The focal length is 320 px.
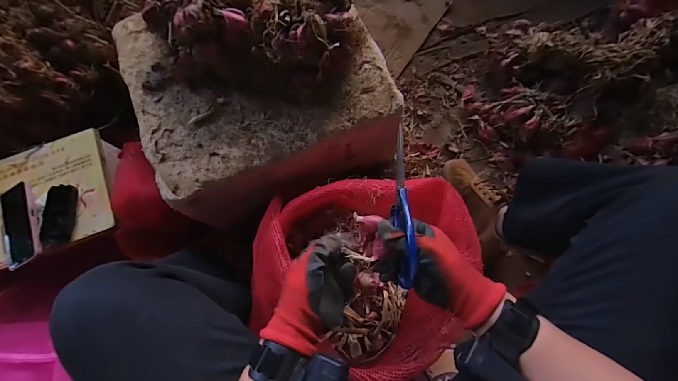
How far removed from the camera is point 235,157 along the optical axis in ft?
1.805

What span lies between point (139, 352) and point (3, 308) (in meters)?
0.668

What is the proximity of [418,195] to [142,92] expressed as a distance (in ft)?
1.721

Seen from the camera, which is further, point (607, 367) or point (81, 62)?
point (81, 62)

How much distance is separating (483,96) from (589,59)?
0.247 m

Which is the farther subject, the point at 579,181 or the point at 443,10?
the point at 443,10

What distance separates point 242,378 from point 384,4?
42.45 inches

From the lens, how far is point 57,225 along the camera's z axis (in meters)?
0.646

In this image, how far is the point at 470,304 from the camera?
34.6 cm

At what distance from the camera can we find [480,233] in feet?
2.489

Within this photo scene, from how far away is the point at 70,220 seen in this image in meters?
0.661

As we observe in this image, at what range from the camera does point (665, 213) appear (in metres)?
0.331

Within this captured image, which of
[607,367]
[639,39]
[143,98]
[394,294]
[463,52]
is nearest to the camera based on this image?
[607,367]

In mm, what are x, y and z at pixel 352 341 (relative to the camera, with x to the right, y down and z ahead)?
(21, 224, 475)

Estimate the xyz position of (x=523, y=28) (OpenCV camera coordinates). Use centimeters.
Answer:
(50.1, -44.1, 87.3)

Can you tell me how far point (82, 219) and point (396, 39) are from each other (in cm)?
93.3

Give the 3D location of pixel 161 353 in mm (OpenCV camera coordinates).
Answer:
(-172, 159, 313)

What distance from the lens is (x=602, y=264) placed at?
0.358 meters

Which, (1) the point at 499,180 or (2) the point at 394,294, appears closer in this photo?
(2) the point at 394,294

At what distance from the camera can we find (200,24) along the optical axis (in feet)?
1.609

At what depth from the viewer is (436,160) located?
34.50 inches

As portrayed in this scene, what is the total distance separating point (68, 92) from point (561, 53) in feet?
4.025

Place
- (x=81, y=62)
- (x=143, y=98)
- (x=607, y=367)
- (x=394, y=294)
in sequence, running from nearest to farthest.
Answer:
(x=607, y=367), (x=394, y=294), (x=143, y=98), (x=81, y=62)
